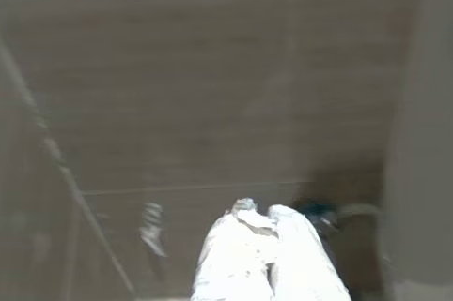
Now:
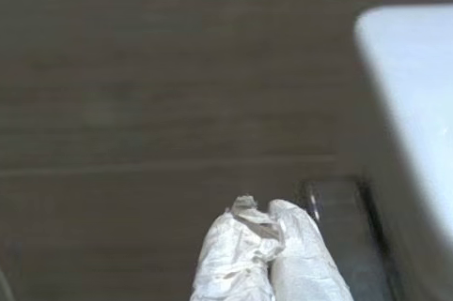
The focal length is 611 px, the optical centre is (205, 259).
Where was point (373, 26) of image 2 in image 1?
out of view
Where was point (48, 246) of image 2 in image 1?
[62, 21]
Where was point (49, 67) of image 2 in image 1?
out of view
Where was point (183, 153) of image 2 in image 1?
out of view
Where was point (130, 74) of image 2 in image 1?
out of view
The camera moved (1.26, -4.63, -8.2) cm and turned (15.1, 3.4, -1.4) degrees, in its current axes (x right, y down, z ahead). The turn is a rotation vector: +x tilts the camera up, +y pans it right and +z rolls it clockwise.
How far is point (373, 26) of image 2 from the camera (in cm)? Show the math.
Same point in image 1: out of view, so can't triangulate
Estimated depth ≈ 28.2 cm
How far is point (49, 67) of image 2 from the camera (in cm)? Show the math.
Same point in image 1: out of view, so can't triangulate
Estimated depth ≈ 43.1 cm
